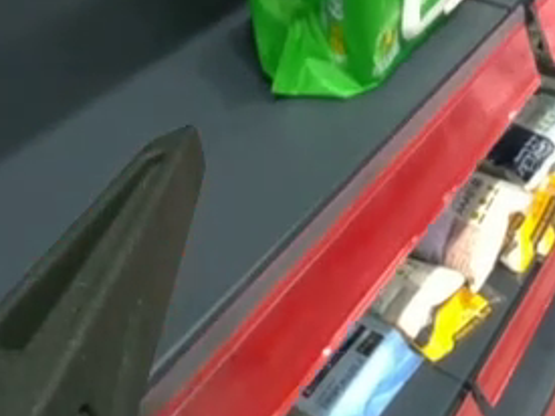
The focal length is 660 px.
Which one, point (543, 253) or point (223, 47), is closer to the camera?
point (223, 47)

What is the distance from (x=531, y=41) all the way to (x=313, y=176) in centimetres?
18.5

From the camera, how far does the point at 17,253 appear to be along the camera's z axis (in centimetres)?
29.6

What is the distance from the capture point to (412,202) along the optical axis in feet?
0.989

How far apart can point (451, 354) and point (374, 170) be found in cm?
46.9

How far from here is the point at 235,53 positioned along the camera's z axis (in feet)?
1.222

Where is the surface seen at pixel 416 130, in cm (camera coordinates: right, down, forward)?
(6.5, -3.6, 30.6)

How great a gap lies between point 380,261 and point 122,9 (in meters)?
0.255

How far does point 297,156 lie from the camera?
0.300 metres

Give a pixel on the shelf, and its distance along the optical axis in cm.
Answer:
(31, 150), 34.8 cm

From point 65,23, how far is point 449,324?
48.2cm

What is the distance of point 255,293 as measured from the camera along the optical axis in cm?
25.6

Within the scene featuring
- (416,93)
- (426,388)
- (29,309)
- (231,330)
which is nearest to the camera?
(29,309)

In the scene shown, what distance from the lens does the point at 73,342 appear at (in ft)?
0.294

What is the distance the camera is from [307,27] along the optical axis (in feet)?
1.044

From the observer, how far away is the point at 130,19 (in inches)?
16.92

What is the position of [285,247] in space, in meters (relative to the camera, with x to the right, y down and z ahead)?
(0.004, 0.015, 0.265)
